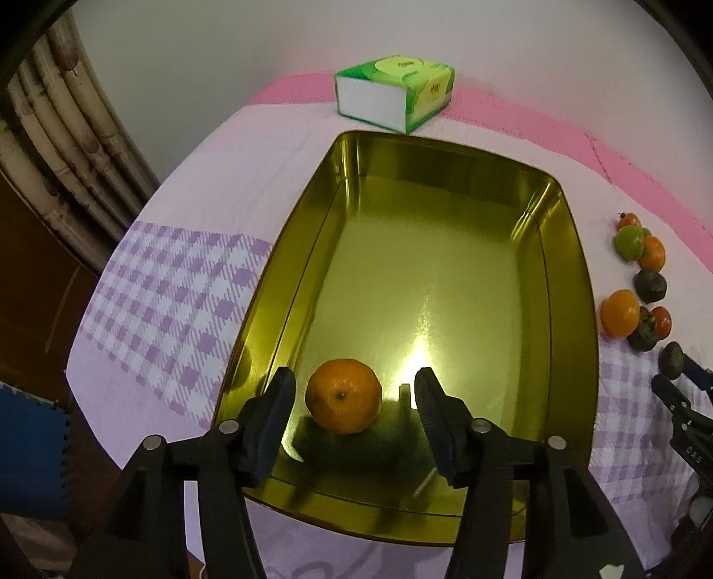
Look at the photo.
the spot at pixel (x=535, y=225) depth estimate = 18.9 cm
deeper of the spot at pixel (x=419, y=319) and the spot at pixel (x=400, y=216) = the spot at pixel (x=400, y=216)
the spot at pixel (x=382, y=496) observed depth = 12.1 cm
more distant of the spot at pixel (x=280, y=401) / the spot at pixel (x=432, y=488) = the spot at pixel (x=432, y=488)
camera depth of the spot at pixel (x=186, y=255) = 19.6 cm
